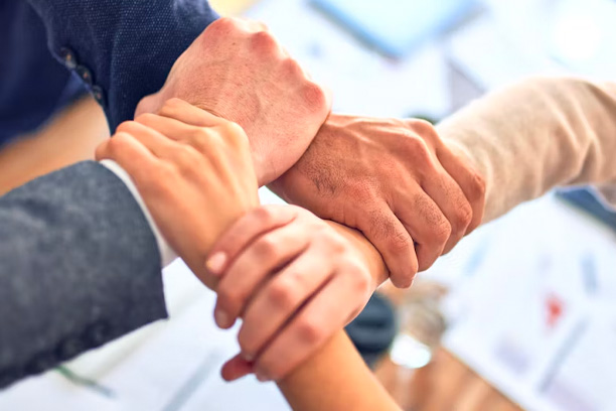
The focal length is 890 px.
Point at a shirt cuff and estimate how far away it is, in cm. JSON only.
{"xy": [131, 186], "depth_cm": 56.2}
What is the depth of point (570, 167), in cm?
78.1
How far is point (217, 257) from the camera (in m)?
0.56
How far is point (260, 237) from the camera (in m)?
0.57
